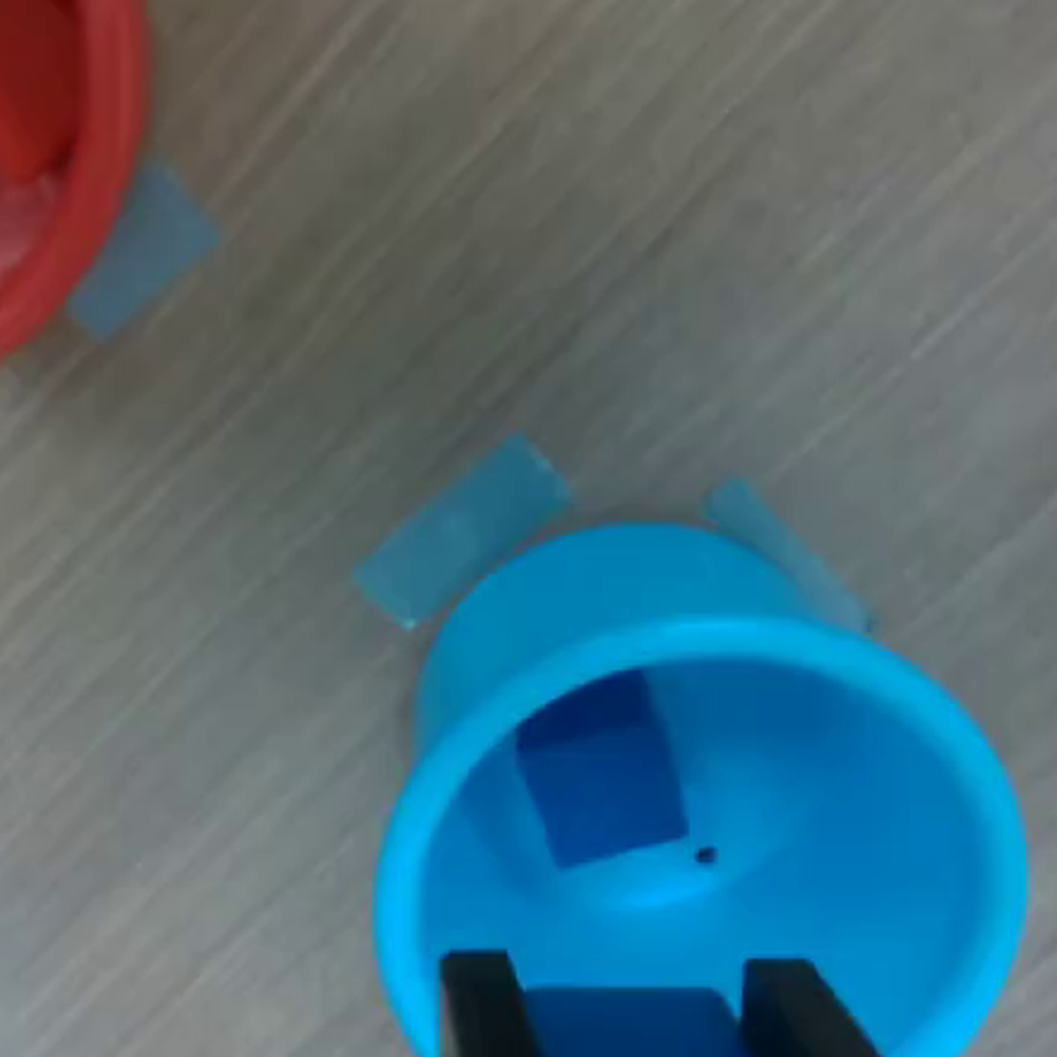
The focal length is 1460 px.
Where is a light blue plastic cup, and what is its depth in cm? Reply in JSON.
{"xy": [849, 801], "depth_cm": 27.9}
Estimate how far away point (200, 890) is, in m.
0.314
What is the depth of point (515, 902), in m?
0.294
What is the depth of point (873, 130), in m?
0.261
